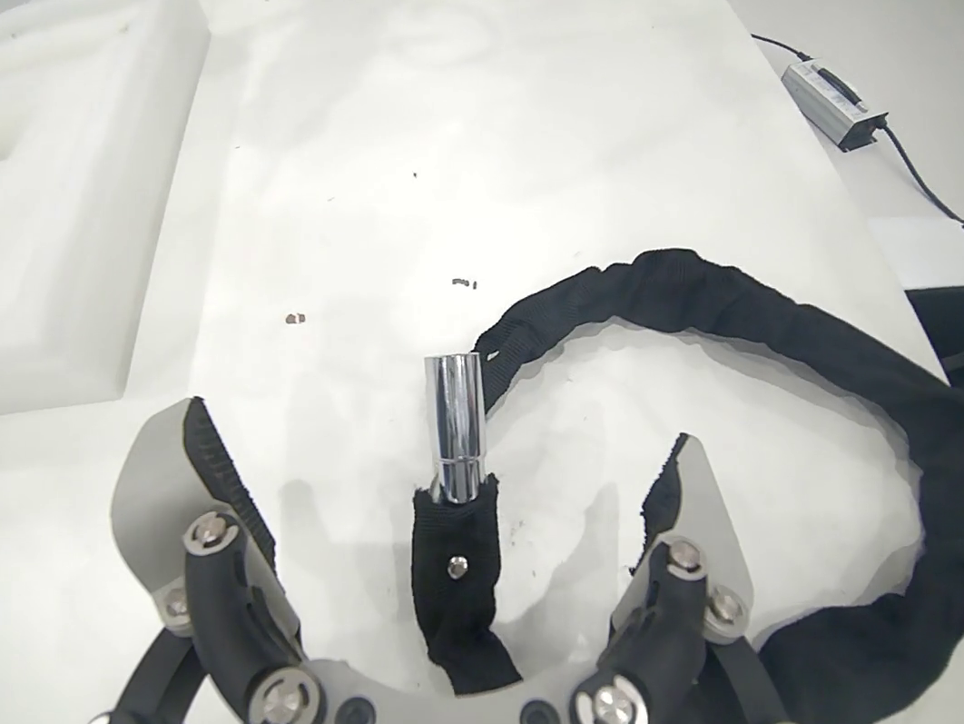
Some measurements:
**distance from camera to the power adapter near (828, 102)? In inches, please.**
39.3 inches.

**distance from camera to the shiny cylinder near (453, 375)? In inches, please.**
4.8 inches.

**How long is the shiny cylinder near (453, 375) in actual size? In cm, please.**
4.3 centimetres.

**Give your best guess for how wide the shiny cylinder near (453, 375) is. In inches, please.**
0.6 inches.

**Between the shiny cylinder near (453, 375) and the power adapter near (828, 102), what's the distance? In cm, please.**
150.3 centimetres.

